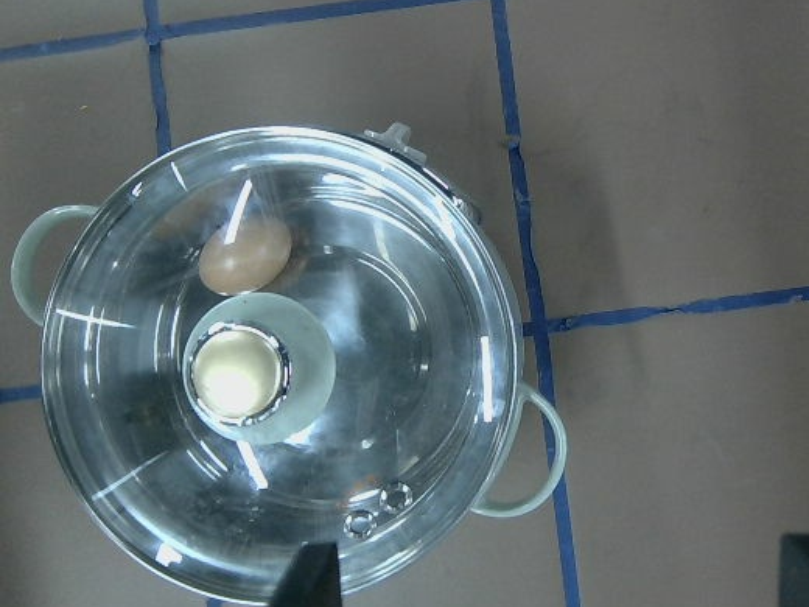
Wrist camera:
Question: Does a 480 mm opening suffice to grasp the lid at (389, 322) across its width?
Answer: yes

